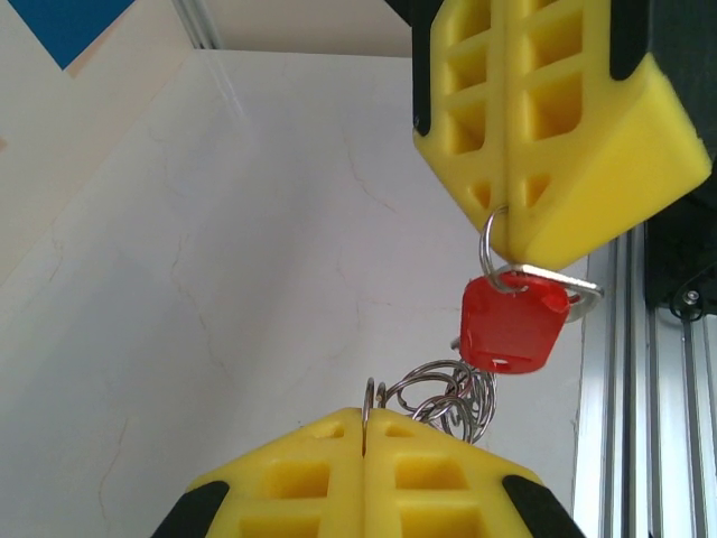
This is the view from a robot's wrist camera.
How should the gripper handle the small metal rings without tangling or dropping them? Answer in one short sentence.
Pinch one ring firmly between the fingertips and lift slowly so the linked rings don't snag.

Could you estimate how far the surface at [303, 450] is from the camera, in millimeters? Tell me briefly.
The depth of the surface at [303, 450] is 73 millimeters.

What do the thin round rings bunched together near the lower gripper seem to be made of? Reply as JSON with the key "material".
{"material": "metal"}

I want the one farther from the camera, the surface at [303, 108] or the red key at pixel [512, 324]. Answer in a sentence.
Of the surface at [303, 108] and the red key at pixel [512, 324], the more distant from the viewpoint is the surface at [303, 108].

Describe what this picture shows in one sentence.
Two yellow grippers with black parts hold metal rings above a pale, marble-like surface, with a red-headed key hanging near a cluster of rings.

